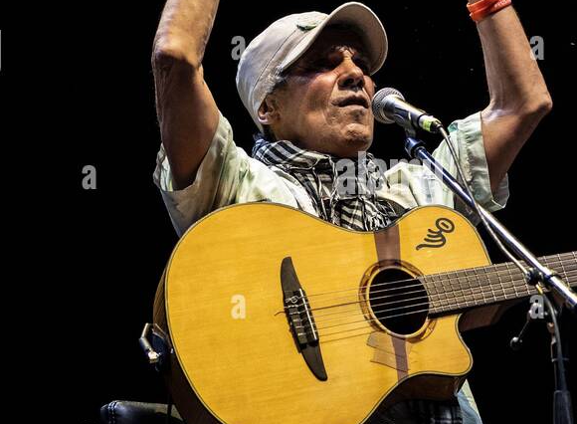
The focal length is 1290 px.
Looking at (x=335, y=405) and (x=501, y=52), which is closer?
(x=335, y=405)

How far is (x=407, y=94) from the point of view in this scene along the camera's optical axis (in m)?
4.02

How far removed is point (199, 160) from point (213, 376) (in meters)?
0.57

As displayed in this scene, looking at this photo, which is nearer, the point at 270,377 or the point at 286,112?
the point at 270,377

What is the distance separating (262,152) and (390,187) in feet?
1.12

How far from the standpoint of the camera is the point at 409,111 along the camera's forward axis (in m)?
3.01

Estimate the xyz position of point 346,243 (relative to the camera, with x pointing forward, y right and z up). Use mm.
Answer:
(2963, 134, -72)

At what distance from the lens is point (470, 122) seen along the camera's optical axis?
11.0 feet

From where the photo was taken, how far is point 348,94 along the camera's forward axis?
3.25 meters

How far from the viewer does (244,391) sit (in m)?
2.71

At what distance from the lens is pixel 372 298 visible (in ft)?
9.52

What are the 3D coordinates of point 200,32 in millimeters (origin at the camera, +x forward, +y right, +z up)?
(2941, -198, 407)

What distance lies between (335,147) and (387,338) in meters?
0.61

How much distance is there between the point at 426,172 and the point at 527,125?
0.29 meters

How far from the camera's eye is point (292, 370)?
2.76 m

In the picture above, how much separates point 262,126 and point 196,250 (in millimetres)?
679

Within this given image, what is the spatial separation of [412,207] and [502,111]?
357 millimetres

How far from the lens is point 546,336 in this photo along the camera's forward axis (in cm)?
371

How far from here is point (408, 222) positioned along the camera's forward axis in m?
3.04

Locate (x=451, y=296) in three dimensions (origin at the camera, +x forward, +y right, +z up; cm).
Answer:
(290, 37, -19)
